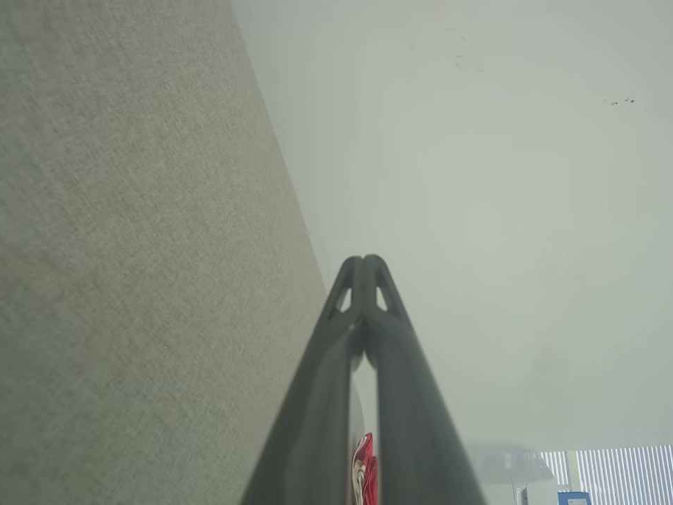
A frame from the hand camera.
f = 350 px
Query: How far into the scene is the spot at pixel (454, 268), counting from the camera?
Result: 71 cm.
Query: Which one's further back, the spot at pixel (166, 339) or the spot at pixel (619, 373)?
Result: The spot at pixel (619, 373).
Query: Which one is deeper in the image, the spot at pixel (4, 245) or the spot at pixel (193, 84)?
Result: The spot at pixel (193, 84).
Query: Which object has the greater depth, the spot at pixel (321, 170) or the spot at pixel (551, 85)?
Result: The spot at pixel (321, 170).
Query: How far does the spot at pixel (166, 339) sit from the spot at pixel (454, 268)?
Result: 62 cm.
